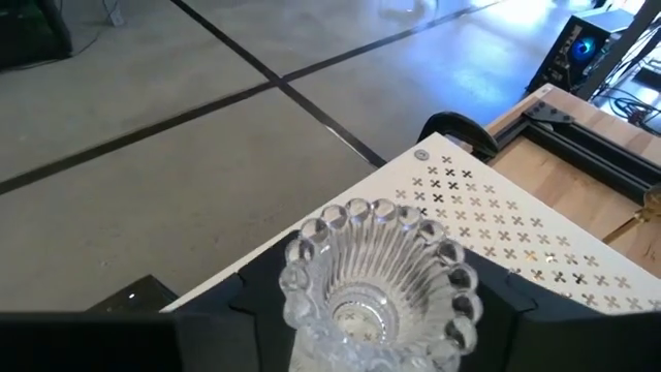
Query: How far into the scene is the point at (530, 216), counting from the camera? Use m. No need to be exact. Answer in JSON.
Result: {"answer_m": 0.20}
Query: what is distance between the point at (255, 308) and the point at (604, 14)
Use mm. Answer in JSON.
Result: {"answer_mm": 2558}
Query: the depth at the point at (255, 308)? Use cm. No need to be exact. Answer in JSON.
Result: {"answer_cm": 6}
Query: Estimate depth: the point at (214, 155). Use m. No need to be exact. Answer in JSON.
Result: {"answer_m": 1.64}
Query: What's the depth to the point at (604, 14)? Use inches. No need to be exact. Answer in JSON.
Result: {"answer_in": 73}
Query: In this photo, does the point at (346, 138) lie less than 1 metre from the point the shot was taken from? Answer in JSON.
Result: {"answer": false}
